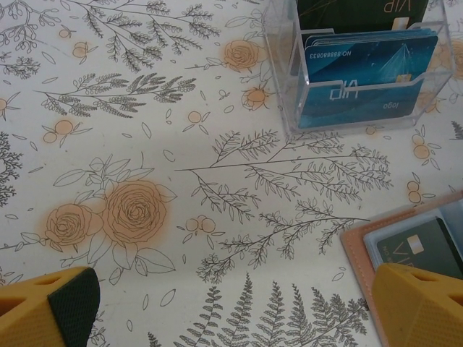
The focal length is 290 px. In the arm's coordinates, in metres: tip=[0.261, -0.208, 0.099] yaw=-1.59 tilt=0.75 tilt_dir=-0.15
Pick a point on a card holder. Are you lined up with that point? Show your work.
Card holder: at (394, 104)
Going straight down, the gripper lands at: (217, 271)
Gap right in the image ≈ 0.125 m
Gap up in the image ≈ 0.111 m
Image right, in the arm's axes = (cos(yaw), sin(yaw)) = (cos(-1.59), sin(-1.59)) = (-0.019, -1.000)
Image up, in the arm's axes = (-sin(yaw), cos(yaw)) = (1.000, -0.019)
Move = gap right × image right + gap up × image up = 0.125 × (-0.019, -1.000) + 0.111 × (1.000, -0.019) = (0.109, -0.127) m
New position = tip + move = (0.261, -0.208) + (0.109, -0.127) = (0.370, -0.335) m
Length of the move = √(0.109² + (-0.127)²) = 0.167 m
Lined up (within 0.02 m)? 0.167 ≥ 0.02, so no
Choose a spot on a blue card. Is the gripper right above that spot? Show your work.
Blue card: at (391, 59)
Going straight down, the gripper lands at: (217, 271)
Gap right in the image ≈ 0.111 m
Gap up in the image ≈ 0.130 m
Image right, in the arm's axes = (cos(yaw), sin(yaw)) = (cos(-1.59), sin(-1.59)) = (-0.019, -1.000)
Image up, in the arm's axes = (-sin(yaw), cos(yaw)) = (1.000, -0.019)
Move = gap right × image right + gap up × image up = 0.111 × (-0.019, -1.000) + 0.130 × (1.000, -0.019) = (0.128, -0.113) m
New position = tip + move = (0.261, -0.208) + (0.128, -0.113) = (0.389, -0.321) m
Length of the move = √(0.128² + (-0.113)²) = 0.171 m
Lined up (within 0.02 m)? 0.171 ≥ 0.02, so no
